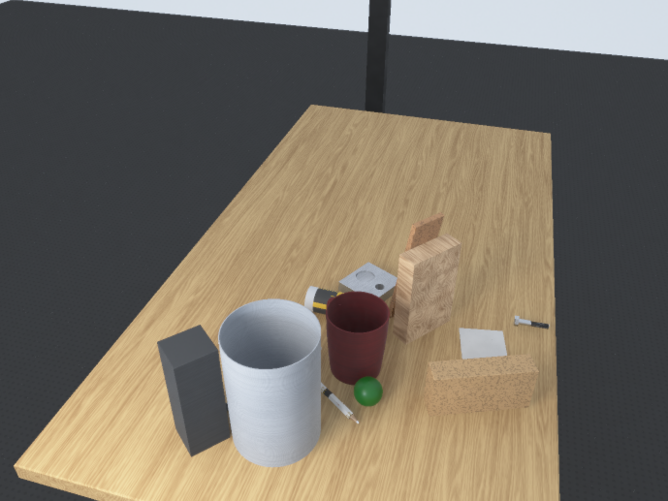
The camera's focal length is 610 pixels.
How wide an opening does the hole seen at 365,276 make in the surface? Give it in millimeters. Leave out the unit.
35
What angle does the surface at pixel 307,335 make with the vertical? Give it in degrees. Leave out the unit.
0
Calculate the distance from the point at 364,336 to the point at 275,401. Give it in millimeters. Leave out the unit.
178
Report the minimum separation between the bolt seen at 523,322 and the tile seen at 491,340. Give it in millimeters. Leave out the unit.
25
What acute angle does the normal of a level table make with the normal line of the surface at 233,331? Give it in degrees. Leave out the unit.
90
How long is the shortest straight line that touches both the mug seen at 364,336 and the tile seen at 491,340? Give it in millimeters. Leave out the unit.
131
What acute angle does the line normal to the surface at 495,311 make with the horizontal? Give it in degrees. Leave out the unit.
90
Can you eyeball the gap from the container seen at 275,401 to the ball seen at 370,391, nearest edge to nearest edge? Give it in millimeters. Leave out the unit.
56
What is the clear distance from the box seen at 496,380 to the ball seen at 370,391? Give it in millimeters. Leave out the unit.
62
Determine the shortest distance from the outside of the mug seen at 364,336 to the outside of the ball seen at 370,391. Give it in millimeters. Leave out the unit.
9
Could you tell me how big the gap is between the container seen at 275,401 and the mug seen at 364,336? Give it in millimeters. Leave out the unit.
56
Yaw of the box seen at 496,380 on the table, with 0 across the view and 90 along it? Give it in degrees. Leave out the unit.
6
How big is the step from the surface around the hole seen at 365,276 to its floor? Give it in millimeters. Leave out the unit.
4
